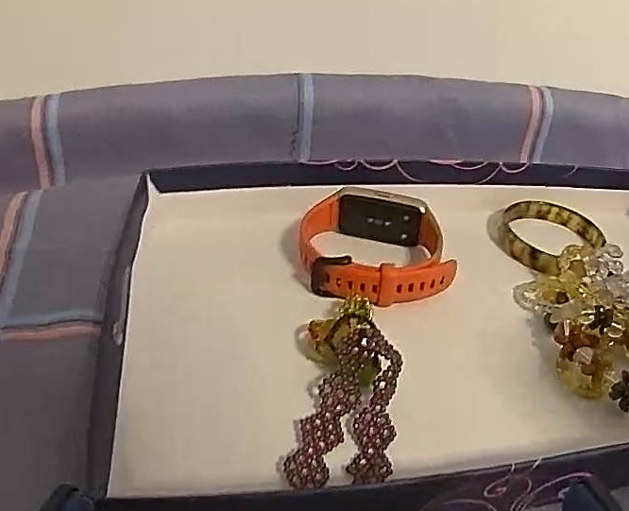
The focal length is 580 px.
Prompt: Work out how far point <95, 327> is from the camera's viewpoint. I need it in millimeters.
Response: 225

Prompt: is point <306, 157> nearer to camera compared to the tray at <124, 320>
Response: No.

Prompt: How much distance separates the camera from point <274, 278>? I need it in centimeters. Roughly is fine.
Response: 26

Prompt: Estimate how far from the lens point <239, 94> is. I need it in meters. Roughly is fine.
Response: 0.35

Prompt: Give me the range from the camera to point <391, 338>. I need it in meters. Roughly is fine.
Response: 0.23

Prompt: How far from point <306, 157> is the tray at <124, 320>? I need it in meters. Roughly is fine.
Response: 0.20

